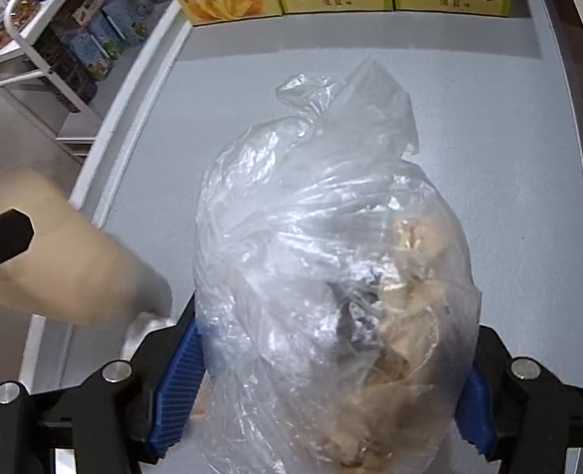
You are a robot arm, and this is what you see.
Q1. Looking from the camera, how much further away is the spot at x=200, y=310 than the spot at x=575, y=443? No need to be exact. Say it as you would aloud.
A1. Four centimetres.

Q2. camera to the spot at x=181, y=326 distance pls
No need to be exact. Say it as you would aloud.
A2. Ten centimetres.

Q3. I'd like the distance from the camera to the spot at x=228, y=134. No need to be exact. Say it as you would aloud.
A3. Twenty-nine centimetres.

Q4. which one is more distant the spot at x=270, y=98 or the spot at x=481, y=429
A4. The spot at x=270, y=98.

Q5. Kindly provide the distance between the spot at x=200, y=310 and the spot at x=481, y=429. No need to be exact. Say it as you would aloud.
A5. Seven centimetres.

Q6. At what distance from the camera does the spot at x=365, y=15 appear? No need to be exact. Say it as you would aloud.
A6. Thirty centimetres.

